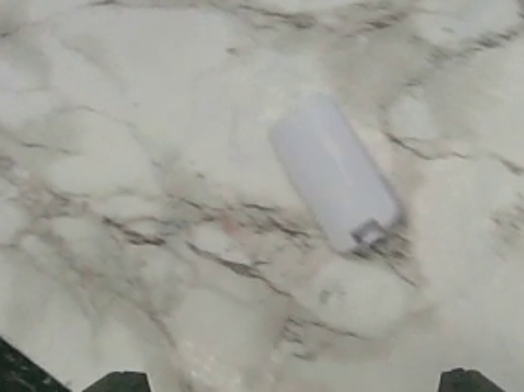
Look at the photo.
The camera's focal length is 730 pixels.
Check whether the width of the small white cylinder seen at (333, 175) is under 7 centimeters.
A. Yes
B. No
A
